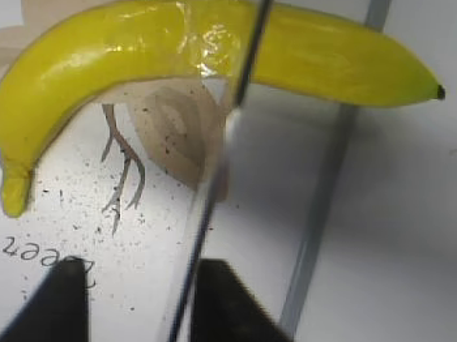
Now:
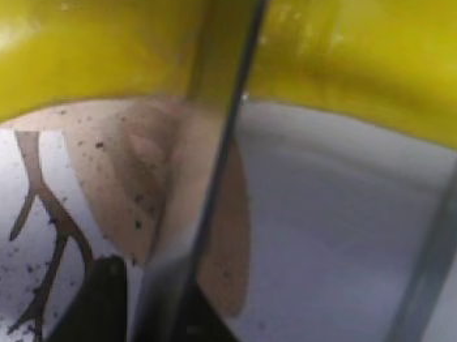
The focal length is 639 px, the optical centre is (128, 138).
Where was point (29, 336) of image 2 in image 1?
[112, 213]
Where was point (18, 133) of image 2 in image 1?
[103, 105]
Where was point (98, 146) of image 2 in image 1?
[144, 110]
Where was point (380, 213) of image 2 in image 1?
[301, 141]
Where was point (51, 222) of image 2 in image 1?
[122, 151]
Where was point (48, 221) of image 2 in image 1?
[120, 151]
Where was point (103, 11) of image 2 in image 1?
[137, 38]
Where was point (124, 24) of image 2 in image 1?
[147, 43]
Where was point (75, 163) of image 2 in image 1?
[133, 120]
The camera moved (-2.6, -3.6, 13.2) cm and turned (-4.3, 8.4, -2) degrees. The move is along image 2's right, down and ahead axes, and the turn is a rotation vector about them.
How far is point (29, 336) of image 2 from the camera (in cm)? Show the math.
Same point in image 1: (112, 213)
Lens distortion: small
With the camera's turn undone = (112, 213) rotated by (4.3, -8.4, 2) degrees = (16, 163)
Parallax in y = 163 - 336 = -173 px
Pixels from centre = 163 - 138 = 25 px
Depth = (focal length · move down - pixels from centre · move ahead) / parallax = (639 · (-3.6) - 25 · 13.2) / (-173) = (-2300.4 - 330) / (-173) = -2630.4 / (-173) = 15.2 cm
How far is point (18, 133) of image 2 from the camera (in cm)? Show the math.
Same point in image 1: (103, 105)
Lens distortion: small
With the camera's turn undone = (103, 105) rotated by (4.3, -8.4, 2) degrees = (9, 53)
Parallax in y = 53 - 133 = -80 px
Pixels from centre = 53 - 138 = -85 px
Depth = (focal length · move down - pixels from centre · move ahead) / parallax = (639 · (-3.6) - (-85) · 13.2) / (-80) = (-2300.4 - (-1122)) / (-80) = -1178.4 / (-80) = 14.7 cm
